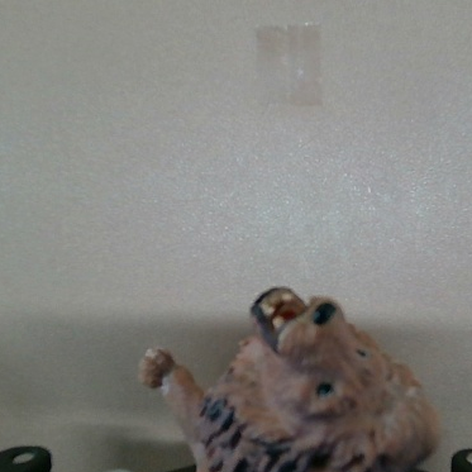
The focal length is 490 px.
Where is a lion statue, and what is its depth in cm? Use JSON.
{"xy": [313, 428], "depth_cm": 7.8}
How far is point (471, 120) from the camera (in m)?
0.17
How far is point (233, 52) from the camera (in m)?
0.17
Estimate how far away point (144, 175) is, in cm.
17.0
